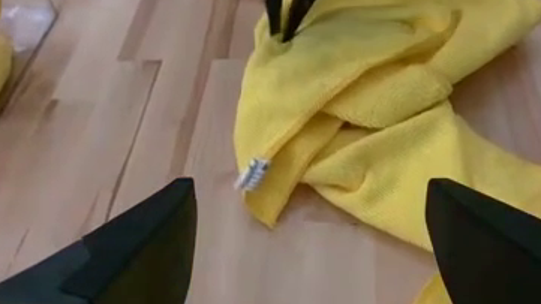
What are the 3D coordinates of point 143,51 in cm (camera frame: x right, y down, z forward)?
(-11.2, -8.8, 42.0)

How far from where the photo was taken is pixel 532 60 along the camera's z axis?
359 millimetres

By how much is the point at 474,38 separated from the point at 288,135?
0.150 metres

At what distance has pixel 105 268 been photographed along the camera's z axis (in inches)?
2.63

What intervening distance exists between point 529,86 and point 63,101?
36.1 centimetres

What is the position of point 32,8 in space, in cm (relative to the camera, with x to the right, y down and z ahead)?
(-23.9, -14.4, 47.5)

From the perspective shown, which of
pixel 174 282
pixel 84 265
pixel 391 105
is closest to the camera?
pixel 84 265

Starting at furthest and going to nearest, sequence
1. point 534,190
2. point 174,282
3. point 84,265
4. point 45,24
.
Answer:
point 45,24 → point 534,190 → point 174,282 → point 84,265

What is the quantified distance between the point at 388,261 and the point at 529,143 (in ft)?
0.418

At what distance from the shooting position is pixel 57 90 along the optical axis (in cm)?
40.5

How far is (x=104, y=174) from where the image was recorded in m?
0.350

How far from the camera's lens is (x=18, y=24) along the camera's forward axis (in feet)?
1.514

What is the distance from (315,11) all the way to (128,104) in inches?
6.61

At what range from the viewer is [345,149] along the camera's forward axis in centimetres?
30.4

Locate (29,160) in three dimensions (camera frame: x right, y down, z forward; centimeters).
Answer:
(-18.2, 0.6, 36.7)

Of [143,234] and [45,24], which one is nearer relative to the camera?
[143,234]

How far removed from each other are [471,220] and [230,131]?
279 mm

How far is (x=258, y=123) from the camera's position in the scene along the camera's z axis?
0.309m

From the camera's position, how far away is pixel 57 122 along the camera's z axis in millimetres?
385

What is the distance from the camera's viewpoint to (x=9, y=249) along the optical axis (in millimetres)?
326

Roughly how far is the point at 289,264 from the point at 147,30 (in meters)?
0.258

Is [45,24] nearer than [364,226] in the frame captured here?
No
